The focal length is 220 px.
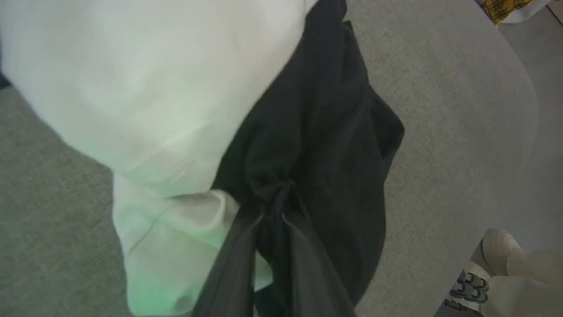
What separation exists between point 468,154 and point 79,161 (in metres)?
0.31

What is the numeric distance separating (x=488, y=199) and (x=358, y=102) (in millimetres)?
159

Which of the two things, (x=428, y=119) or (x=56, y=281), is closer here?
(x=56, y=281)

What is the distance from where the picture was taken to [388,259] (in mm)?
157

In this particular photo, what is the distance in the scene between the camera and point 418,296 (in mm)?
159

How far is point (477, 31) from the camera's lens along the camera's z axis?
0.965ft

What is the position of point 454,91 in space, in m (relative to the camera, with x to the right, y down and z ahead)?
(0.185, -0.068, 0.226)

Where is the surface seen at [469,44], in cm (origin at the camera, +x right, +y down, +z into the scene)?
(24.6, -14.4, 27.2)

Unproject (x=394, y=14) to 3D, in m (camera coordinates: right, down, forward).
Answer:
(0.128, -0.156, 0.237)

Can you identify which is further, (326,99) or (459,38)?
(459,38)

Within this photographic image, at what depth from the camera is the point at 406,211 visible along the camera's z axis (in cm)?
17.0

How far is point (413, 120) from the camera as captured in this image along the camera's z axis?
0.638 ft

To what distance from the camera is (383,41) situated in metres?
0.21

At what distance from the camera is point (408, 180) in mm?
177

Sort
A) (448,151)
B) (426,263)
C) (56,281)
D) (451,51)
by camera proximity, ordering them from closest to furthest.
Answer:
(56,281), (426,263), (448,151), (451,51)

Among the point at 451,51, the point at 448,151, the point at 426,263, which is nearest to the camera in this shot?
the point at 426,263

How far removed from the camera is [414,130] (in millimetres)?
192

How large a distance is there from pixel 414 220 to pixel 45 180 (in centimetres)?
24.1

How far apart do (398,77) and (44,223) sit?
0.892ft

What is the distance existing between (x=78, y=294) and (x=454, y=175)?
27.8 centimetres

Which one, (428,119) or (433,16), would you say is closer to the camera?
(428,119)

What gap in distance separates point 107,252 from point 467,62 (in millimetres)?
383

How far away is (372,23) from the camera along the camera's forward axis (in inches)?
8.63
